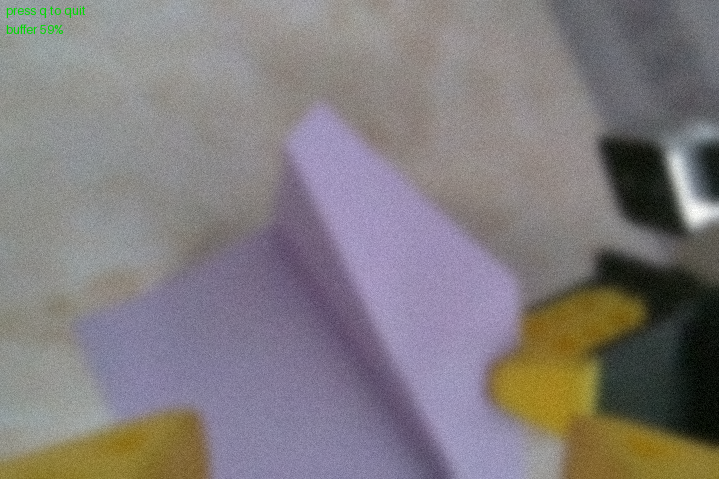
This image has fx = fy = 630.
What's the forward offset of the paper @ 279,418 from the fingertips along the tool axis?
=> Ignoring sideways offset, the paper @ 279,418 is ahead of the fingertips along the gripper's axis by 13.3 centimetres.
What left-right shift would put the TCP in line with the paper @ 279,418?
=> With respect to the gripper tips, the lateral displacement of the paper @ 279,418 is 4.5 centimetres left.
